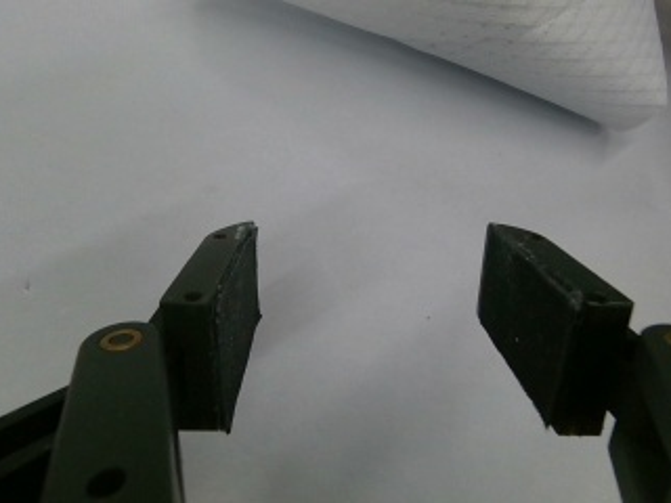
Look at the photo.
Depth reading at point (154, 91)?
Around 15.1 centimetres.
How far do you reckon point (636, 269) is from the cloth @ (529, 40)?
Around 9.9 centimetres.
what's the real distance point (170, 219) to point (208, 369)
Around 7.8 centimetres.
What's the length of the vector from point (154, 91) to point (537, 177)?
Around 14.8 centimetres.
